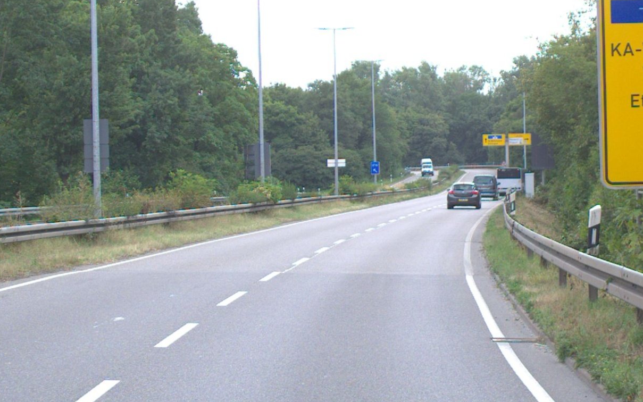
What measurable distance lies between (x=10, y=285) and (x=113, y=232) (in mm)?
15646

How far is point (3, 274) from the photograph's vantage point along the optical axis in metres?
28.1

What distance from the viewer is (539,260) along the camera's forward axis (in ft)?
106

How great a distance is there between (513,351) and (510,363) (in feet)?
4.11

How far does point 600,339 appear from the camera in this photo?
16.4m

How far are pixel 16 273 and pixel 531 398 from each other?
15624mm

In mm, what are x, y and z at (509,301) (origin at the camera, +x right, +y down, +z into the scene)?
(2609, 1384, 25257)

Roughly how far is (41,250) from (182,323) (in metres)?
15.5

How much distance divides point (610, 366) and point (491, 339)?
16.1ft

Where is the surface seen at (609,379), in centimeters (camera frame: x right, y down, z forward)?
(221, 136, 1400)

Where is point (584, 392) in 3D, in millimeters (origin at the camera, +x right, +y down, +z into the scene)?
(2076, 1500, 14410)

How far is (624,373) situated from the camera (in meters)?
13.8

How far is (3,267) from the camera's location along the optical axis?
29078mm

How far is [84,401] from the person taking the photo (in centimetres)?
1302

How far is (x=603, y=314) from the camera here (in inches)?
767

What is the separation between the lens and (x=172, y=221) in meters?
49.3

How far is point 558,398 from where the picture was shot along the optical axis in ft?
45.6

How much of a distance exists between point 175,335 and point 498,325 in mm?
4121
